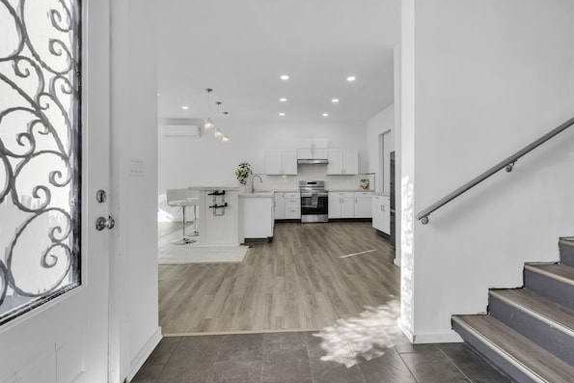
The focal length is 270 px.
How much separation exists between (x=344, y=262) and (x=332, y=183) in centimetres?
425

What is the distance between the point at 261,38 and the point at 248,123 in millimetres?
4459

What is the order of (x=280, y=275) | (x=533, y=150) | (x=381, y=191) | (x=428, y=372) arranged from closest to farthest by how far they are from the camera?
(x=428, y=372)
(x=533, y=150)
(x=280, y=275)
(x=381, y=191)

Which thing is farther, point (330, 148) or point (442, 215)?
point (330, 148)

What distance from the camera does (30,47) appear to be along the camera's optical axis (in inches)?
39.0

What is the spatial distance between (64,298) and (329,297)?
2003mm

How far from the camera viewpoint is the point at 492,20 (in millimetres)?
1795

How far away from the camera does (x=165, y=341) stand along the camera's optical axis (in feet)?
6.09

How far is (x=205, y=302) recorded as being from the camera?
2.48 meters

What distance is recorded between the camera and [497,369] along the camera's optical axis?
1525 millimetres

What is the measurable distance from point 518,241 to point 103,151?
2622mm

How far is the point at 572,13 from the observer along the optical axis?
1798 millimetres

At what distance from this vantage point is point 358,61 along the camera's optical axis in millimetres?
3732

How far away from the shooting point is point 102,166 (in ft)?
4.39

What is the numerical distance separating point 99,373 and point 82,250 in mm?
621

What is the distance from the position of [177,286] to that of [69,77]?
2279 millimetres

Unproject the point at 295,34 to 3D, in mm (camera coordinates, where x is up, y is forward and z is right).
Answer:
(1817, 3056, 104)

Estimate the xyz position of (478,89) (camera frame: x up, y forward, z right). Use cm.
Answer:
(71, 181, 133)

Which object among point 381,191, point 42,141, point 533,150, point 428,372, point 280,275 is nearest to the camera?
point 42,141

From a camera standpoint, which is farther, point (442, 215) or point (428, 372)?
point (442, 215)

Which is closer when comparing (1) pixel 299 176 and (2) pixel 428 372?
(2) pixel 428 372

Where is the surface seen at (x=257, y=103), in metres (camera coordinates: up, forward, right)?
(1.93, 5.85, -0.65)

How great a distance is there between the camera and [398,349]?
1.74 meters
